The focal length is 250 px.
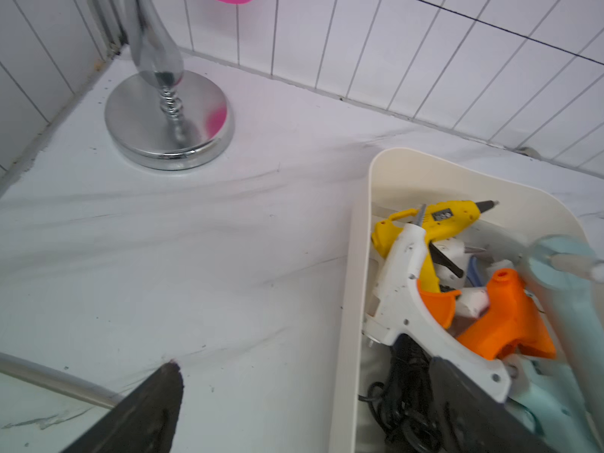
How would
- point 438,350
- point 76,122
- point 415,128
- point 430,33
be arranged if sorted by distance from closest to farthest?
point 438,350 → point 76,122 → point 430,33 → point 415,128

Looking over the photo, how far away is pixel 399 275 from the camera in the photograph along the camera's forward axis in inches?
8.67

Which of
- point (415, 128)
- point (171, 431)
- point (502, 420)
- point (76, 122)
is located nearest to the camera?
point (502, 420)

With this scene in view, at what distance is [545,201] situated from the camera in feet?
0.903

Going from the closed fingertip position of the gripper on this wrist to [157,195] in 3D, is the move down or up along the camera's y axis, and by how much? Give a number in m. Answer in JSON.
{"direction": "up", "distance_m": 0.083}

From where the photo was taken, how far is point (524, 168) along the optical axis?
0.442m

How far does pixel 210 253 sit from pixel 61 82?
30.1 cm

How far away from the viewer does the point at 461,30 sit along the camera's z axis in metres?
0.339

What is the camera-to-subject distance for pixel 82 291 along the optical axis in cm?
22.5

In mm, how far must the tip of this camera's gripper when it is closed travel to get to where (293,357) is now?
158

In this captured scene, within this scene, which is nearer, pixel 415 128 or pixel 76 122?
pixel 76 122

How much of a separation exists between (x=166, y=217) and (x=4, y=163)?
190 mm

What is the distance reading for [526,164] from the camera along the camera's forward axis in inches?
17.68

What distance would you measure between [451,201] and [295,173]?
0.182m

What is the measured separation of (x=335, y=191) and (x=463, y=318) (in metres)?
0.189

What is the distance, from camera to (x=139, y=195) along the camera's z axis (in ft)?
0.905

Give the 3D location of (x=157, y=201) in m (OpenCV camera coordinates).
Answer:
(-0.159, -0.026, 0.277)

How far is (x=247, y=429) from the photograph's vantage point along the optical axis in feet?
0.684

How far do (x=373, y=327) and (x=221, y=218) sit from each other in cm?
18.8

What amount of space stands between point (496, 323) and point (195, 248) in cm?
28.7

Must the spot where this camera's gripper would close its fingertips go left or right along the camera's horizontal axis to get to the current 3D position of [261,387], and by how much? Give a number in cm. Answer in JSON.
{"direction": "left", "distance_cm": 3.5}

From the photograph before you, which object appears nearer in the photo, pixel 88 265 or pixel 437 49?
pixel 88 265

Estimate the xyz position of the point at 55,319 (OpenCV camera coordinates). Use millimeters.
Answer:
(-210, 74, 212)

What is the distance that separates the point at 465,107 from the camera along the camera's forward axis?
0.420m

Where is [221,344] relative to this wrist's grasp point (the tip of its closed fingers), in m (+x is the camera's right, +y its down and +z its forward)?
(-0.072, 0.051, 0.136)

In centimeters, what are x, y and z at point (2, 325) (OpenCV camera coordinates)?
(-24.5, 7.5, 20.3)

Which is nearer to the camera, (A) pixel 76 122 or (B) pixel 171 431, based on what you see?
(B) pixel 171 431
